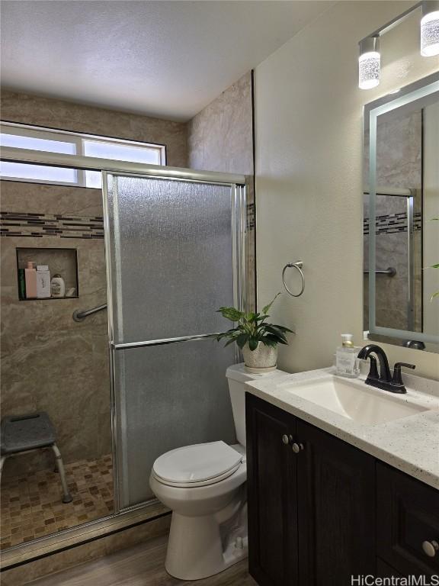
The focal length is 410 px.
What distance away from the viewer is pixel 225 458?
6.34ft

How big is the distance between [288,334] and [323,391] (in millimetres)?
588

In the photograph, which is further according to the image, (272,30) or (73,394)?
(73,394)

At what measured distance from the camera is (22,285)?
272 cm

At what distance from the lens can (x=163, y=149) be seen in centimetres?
315

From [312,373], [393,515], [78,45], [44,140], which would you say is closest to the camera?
[393,515]

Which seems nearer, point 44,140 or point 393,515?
point 393,515

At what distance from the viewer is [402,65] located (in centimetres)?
152

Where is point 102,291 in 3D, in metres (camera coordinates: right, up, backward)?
(-0.84, 0.01, -2.96)

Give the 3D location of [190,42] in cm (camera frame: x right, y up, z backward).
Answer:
(-14, 126, -206)

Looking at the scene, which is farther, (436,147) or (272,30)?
(272,30)

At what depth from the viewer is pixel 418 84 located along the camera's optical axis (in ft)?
4.81

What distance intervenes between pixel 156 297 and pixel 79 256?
0.97 m

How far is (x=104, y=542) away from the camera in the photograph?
2029mm

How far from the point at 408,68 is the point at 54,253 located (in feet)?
7.65

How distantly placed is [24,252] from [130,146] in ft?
3.59

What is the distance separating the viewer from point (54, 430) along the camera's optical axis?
2.50 metres

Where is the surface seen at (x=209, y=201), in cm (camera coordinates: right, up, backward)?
(-6, 53, -237)

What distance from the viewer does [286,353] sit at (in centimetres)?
223

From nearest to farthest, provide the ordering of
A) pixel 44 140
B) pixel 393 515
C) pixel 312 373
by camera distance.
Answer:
pixel 393 515
pixel 312 373
pixel 44 140

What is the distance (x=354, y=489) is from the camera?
1.14 meters

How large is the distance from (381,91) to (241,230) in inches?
43.0

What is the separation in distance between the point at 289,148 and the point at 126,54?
0.99 meters
